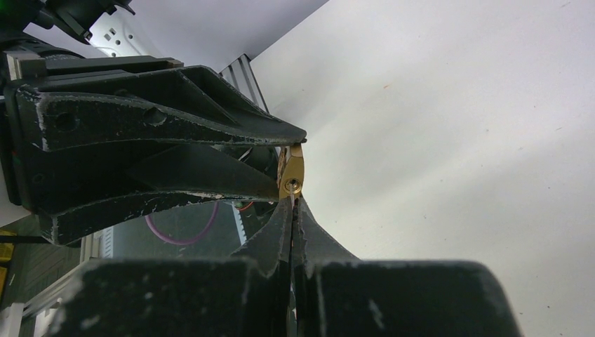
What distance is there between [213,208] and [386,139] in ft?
1.105

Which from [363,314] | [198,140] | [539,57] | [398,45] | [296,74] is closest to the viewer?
[363,314]

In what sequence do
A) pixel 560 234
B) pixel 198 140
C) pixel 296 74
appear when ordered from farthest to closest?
1. pixel 296 74
2. pixel 560 234
3. pixel 198 140

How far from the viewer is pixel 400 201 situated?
41.1cm

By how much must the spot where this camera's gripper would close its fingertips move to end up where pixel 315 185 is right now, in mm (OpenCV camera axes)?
(33, 9, 338)

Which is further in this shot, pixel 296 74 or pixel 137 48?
pixel 296 74

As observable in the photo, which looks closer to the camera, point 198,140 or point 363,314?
point 363,314

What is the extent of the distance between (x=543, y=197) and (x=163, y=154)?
0.389 metres

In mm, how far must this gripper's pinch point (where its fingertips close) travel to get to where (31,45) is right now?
163

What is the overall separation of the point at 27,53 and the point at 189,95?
0.070 meters

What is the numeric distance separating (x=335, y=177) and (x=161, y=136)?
35.8 centimetres

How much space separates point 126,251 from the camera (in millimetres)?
654

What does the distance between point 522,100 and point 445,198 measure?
0.521ft

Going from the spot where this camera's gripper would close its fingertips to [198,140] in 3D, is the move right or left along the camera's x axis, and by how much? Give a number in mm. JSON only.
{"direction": "left", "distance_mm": 47}

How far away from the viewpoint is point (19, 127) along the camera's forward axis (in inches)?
4.54

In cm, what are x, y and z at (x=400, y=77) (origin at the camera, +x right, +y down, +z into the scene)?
(16.8, -14.7, 48.2)

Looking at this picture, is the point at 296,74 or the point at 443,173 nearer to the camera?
the point at 443,173

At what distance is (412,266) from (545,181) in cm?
40.7

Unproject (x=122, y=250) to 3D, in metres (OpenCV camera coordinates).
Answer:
(-0.382, 0.177, 0.662)

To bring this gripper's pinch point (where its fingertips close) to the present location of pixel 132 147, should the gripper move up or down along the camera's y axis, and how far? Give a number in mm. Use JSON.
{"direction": "up", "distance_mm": 28}

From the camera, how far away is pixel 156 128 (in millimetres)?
137

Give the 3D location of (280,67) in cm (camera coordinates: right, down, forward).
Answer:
(-3.3, -21.6, 63.7)

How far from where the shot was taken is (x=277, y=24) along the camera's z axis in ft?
2.270

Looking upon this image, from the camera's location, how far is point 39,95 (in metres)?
0.104

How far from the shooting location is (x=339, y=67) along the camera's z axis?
55.6cm

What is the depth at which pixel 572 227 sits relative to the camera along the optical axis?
313 millimetres

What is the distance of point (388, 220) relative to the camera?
16.11 inches
